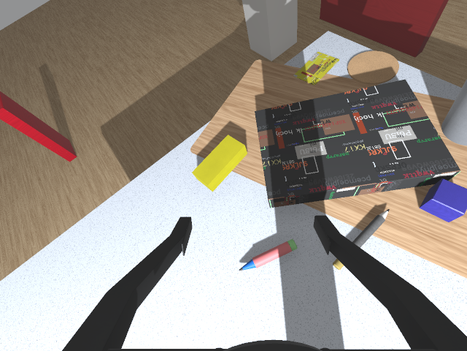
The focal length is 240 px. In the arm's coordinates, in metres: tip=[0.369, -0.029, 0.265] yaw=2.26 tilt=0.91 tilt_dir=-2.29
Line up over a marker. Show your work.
Marker: pixel (271, 255)
Going straight down, the gripper lands at: (272, 259)
Offset right in the image: about -0.003 m
Offset up in the image: about 0.005 m
Image right, in the arm's axes = (cos(yaw), sin(yaw)) = (cos(2.26), sin(2.26)) = (-0.636, 0.772)
Image up, in the arm's axes = (-sin(yaw), cos(yaw)) = (-0.772, -0.636)
Move = offset right * image right + offset up * image up = -0.003 * (-0.636, 0.772) + 0.005 * (-0.772, -0.636) = (-0.002, -0.005) m
New position = tip + move = (0.369, -0.029) + (-0.002, -0.005) = (0.367, -0.034) m
Distance to move = sqrt((-0.002)^2 + (-0.005)^2) = 0.005 m
Already lined up (within 0.02 m)? 0.005 < 0.02, so yes
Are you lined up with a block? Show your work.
Block: pixel (220, 162)
Going straight down, the gripper lands at: (272, 259)
Offset right in the image: about -0.077 m
Offset up in the image: about 0.160 m
Image right, in the arm's axes = (cos(yaw), sin(yaw)) = (cos(2.26), sin(2.26)) = (-0.636, 0.772)
Image up, in the arm's axes = (-sin(yaw), cos(yaw)) = (-0.772, -0.636)
Move = offset right * image right + offset up * image up = -0.077 * (-0.636, 0.772) + 0.160 * (-0.772, -0.636) = (-0.075, -0.161) m
New position = tip + move = (0.369, -0.029) + (-0.075, -0.161) = (0.294, -0.190) m
Distance to move = sqrt((-0.075)^2 + (-0.161)^2) = 0.178 m
Lined up (within 0.02 m)? 0.178 >= 0.02, so no
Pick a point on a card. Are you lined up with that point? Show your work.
Card: pixel (316, 68)
Going straight down, the gripper lands at: (272, 259)
Offset right in the image: about 0.120 m
Offset up in the image: about 0.380 m
Image right, in the arm's axes = (cos(yaw), sin(yaw)) = (cos(2.26), sin(2.26)) = (-0.636, 0.772)
Image up, in the arm's axes = (-sin(yaw), cos(yaw)) = (-0.772, -0.636)
Move = offset right * image right + offset up * image up = 0.120 * (-0.636, 0.772) + 0.380 * (-0.772, -0.636) = (-0.370, -0.149) m
New position = tip + move = (0.369, -0.029) + (-0.370, -0.149) = (-0.001, -0.178) m
Distance to move = sqrt((-0.370)^2 + (-0.149)^2) = 0.399 m
Lined up (within 0.02 m)? 0.399 >= 0.02, so no
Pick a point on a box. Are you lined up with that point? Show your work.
Box: pixel (350, 145)
Going straight down, the gripper lands at: (272, 259)
Offset right in the image: about 0.132 m
Offset up in the image: about 0.157 m
Image right, in the arm's axes = (cos(yaw), sin(yaw)) = (cos(2.26), sin(2.26)) = (-0.636, 0.772)
Image up, in the arm's axes = (-sin(yaw), cos(yaw)) = (-0.772, -0.636)
Move = offset right * image right + offset up * image up = 0.132 * (-0.636, 0.772) + 0.157 * (-0.772, -0.636) = (-0.205, 0.002) m
New position = tip + move = (0.369, -0.029) + (-0.205, 0.002) = (0.164, -0.027) m
Distance to move = sqrt((-0.205)^2 + 0.002^2) = 0.205 m
Lined up (within 0.02 m)? 0.205 >= 0.02, so no
